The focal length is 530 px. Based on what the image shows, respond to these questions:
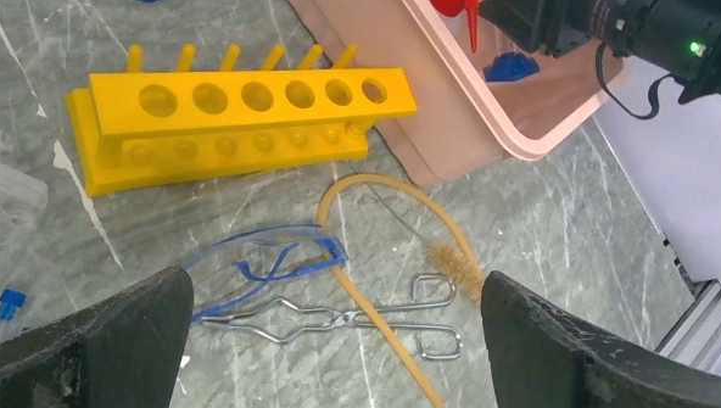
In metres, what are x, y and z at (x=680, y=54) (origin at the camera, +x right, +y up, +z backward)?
(0.215, 0.101, -0.355)

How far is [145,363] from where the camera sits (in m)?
0.115

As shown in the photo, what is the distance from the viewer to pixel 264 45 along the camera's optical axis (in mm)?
476

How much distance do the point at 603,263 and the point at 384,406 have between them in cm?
33.8

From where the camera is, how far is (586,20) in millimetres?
398

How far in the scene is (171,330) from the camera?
0.431 ft

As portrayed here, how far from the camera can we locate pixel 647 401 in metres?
0.064

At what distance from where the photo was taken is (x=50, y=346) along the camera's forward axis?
8.6 centimetres

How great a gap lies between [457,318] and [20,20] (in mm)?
423

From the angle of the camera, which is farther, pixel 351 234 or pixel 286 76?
pixel 351 234

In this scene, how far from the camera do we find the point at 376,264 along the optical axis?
457 millimetres

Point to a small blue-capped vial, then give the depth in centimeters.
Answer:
(9, 305), 31.1 centimeters

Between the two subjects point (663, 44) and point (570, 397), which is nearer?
point (570, 397)

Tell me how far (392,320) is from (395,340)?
21 mm

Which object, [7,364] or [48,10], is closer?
[7,364]

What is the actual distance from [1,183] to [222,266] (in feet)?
0.492

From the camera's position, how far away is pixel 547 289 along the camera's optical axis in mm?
550

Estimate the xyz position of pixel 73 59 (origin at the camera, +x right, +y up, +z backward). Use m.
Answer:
(-0.213, 0.107, -0.388)
